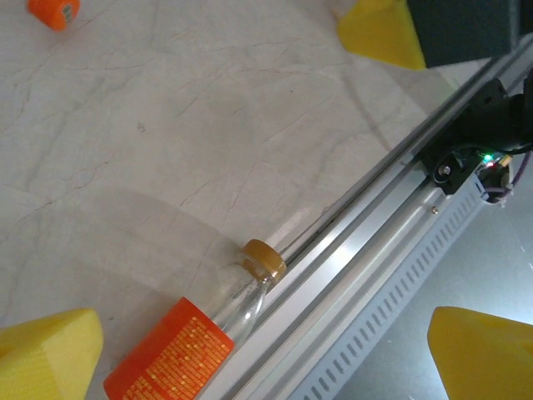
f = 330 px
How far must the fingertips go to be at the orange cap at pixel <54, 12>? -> about 25 cm
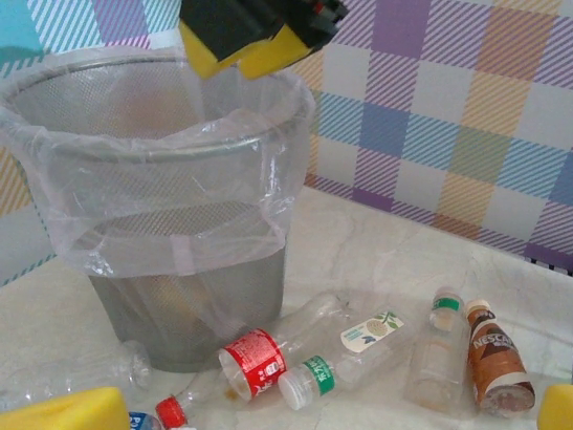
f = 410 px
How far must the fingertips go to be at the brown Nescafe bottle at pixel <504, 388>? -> about 38 cm
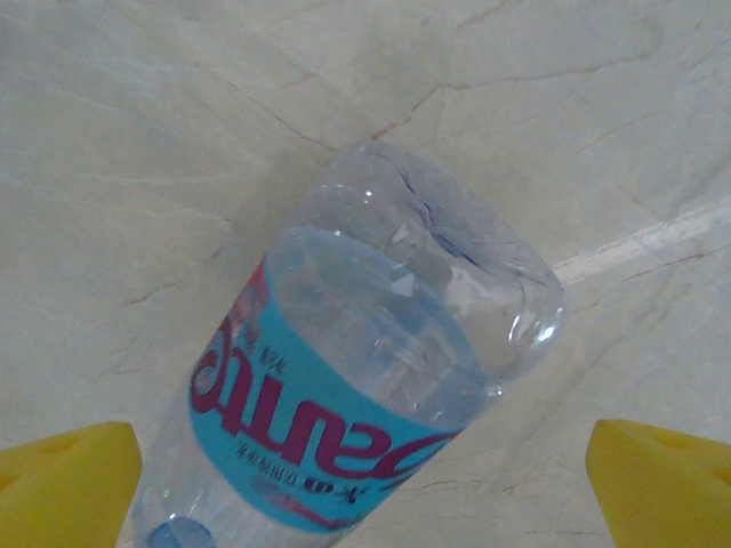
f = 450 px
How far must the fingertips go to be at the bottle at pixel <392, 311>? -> about 3 cm
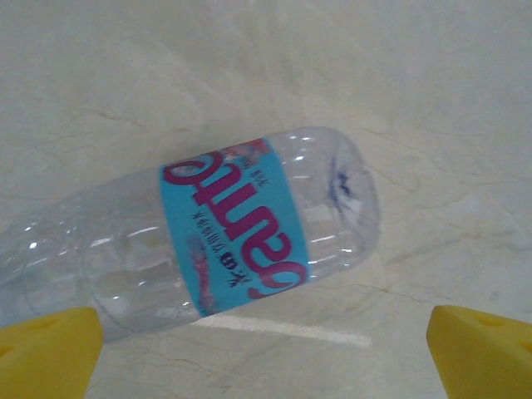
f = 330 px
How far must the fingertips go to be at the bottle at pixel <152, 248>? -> about 5 cm
